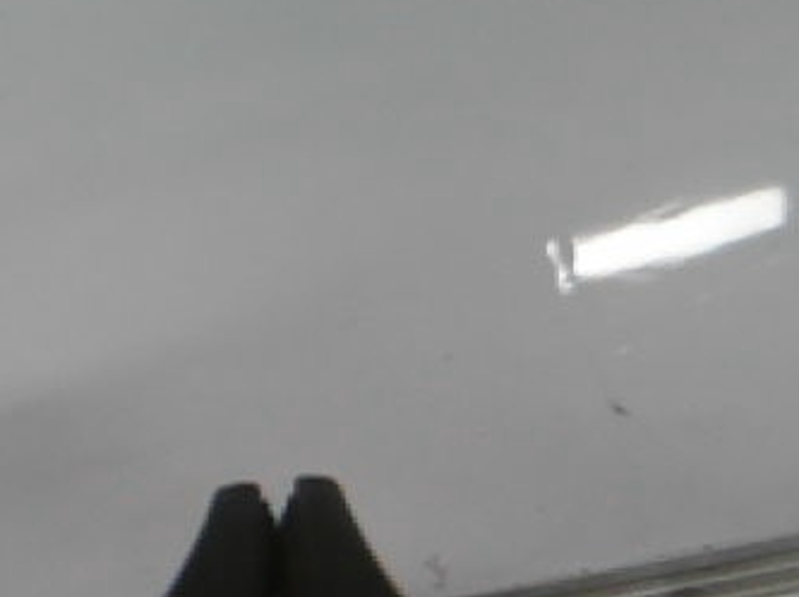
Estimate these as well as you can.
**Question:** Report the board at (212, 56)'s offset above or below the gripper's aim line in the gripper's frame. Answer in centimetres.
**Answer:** up by 3.3

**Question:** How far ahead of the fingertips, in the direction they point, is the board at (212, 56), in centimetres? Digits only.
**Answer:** 9.1

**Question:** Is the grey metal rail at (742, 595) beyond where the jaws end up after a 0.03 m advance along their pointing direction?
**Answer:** Yep.

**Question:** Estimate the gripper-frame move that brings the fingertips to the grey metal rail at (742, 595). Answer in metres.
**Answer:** right by 0.073 / down by 0.044 / forward by 0.053

